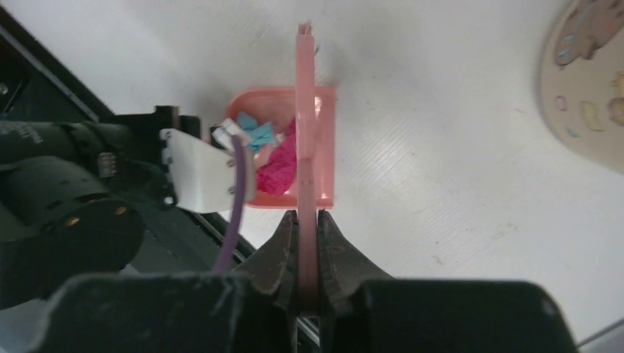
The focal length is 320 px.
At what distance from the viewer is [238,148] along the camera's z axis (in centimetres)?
23.2

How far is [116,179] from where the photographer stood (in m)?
0.231

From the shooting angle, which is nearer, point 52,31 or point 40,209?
point 40,209

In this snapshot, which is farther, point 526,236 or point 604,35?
point 526,236

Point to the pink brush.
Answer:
(305, 126)

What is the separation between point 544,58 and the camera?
0.317 meters

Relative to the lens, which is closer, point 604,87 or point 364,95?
point 604,87

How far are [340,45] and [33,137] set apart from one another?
0.928 ft

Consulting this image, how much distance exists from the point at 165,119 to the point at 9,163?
10.0 centimetres

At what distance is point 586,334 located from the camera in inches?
15.61

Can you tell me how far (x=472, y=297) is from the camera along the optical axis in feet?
0.108

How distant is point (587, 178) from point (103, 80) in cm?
58.5

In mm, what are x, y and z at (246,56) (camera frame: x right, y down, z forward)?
(-77, -142, 366)

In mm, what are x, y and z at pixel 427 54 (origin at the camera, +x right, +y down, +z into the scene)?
(123, -134, 339)

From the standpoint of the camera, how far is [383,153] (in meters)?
0.373

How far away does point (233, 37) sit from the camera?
36.2 cm

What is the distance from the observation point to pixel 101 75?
396 mm

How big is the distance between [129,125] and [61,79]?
0.252 m
